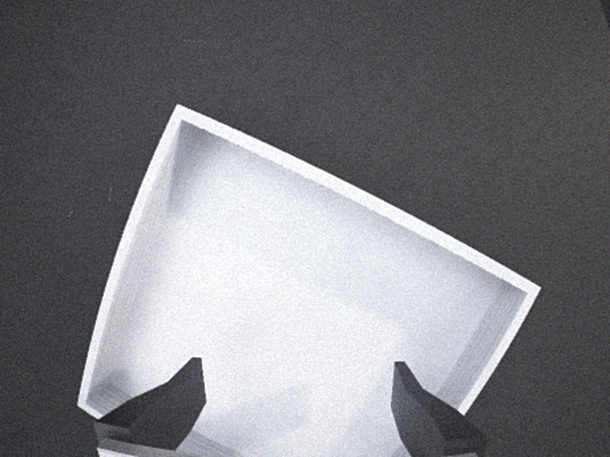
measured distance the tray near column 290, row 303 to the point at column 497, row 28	156 mm
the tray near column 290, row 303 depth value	157 mm
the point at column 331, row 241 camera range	154 mm
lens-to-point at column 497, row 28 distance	142 mm
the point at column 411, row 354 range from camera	156 mm
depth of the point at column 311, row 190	152 mm
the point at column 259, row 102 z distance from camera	154 mm
